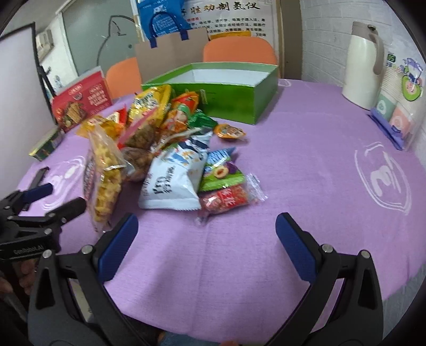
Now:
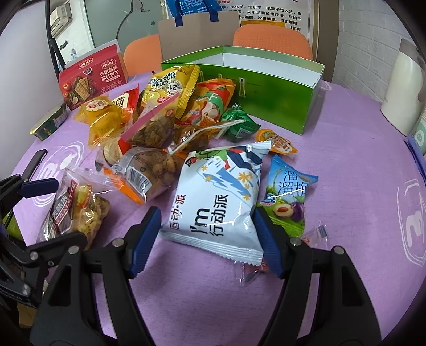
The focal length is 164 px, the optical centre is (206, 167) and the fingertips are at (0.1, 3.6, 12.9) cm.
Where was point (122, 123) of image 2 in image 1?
[117, 134]
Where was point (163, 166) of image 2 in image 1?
[145, 160]
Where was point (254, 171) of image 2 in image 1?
[199, 152]
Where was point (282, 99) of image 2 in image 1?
[235, 100]
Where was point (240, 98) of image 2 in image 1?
[204, 105]
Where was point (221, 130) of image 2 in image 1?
[188, 129]
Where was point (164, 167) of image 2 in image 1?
[146, 160]
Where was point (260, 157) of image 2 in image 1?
[204, 143]
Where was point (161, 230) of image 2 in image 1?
[139, 201]
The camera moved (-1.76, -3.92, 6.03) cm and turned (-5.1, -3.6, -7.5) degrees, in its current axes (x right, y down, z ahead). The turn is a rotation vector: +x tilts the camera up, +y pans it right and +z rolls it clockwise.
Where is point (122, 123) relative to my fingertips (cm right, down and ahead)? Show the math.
Same point in image 1: (117, 134)
Lens distortion: too large to triangulate
Depth ≈ 18.3 cm
Right of the camera ≈ -10.6 cm
Down from the camera ≈ -5.6 cm
From the fingertips = (right, down, depth) − fingertips = (-10.6, -5.6, 18.3) − (0.1, 3.6, 12.9) = (-10.7, -9.2, 5.4) cm
Would closing now pinch that exact spot? no
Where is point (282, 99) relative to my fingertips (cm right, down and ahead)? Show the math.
Same point in image 1: (235, 100)
Lens distortion: too large to triangulate
Depth ≈ 17.3 cm
Right of the camera ≈ 9.4 cm
Down from the camera ≈ -8.3 cm
From the fingertips = (right, down, depth) − fingertips = (9.4, -8.3, 17.3) − (0.1, 3.6, 12.9) = (9.3, -11.9, 4.4) cm
Would closing now pinch that exact spot? no
